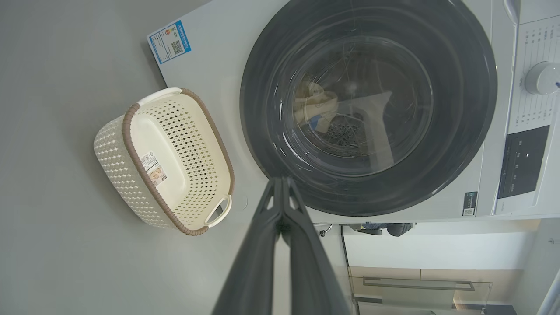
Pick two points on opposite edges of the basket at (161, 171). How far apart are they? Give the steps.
True size ≈ 23.7 cm
Endpoints: (120, 195), (220, 139)
Size in pixels = √((220 - 120)² + (195 - 139)²) = 115 px
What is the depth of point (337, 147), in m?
0.516
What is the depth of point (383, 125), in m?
0.455
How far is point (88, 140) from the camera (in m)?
0.381
